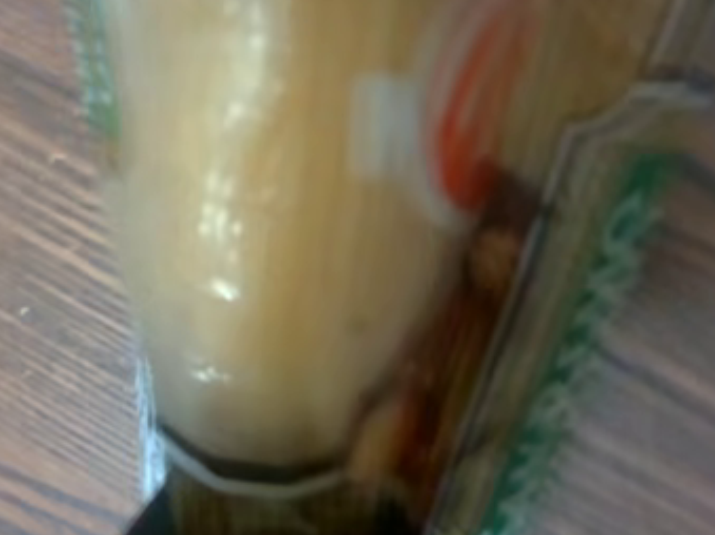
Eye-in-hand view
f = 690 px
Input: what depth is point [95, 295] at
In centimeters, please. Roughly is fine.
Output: approximately 13 centimeters
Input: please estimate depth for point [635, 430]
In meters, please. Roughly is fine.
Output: approximately 0.11 meters
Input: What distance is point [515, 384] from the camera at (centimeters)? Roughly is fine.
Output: approximately 11 centimeters
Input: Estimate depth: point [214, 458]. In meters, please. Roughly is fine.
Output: approximately 0.07 meters
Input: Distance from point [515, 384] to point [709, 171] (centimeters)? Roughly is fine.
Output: approximately 4 centimeters
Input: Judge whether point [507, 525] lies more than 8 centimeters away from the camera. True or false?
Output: true
